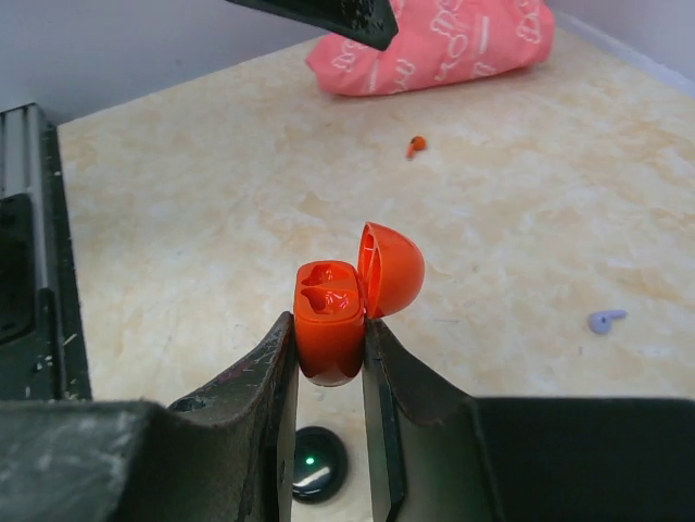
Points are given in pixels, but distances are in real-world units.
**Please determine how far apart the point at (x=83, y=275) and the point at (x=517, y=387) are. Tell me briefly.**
Estimated: 41.0 cm.

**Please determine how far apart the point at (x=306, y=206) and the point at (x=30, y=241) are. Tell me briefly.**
Estimated: 29.3 cm.

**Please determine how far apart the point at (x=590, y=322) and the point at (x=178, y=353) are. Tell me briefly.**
Estimated: 34.0 cm.

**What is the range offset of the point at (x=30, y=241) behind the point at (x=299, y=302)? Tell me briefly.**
Around 32.0 cm, I think.

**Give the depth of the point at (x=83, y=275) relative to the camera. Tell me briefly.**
That's 41.8 cm.

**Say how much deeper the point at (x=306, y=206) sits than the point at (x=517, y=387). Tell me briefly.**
Something like 12.9 cm.

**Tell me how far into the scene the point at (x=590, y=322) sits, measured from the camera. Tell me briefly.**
34.0 cm from the camera.

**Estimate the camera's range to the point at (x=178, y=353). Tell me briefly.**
Maybe 35.8 cm.

